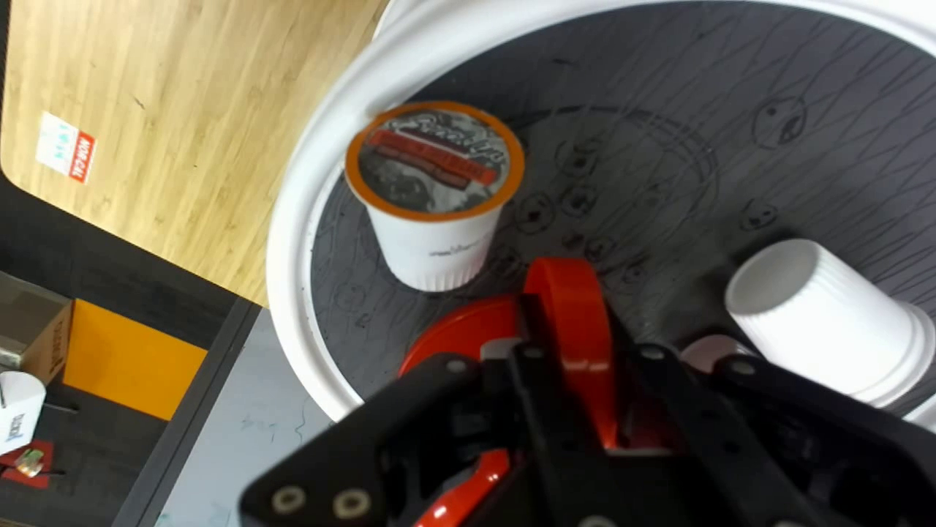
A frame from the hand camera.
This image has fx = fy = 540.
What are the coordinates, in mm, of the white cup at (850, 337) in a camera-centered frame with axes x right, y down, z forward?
119, 22, 167
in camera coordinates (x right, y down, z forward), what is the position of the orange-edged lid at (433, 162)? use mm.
-9, -28, 144
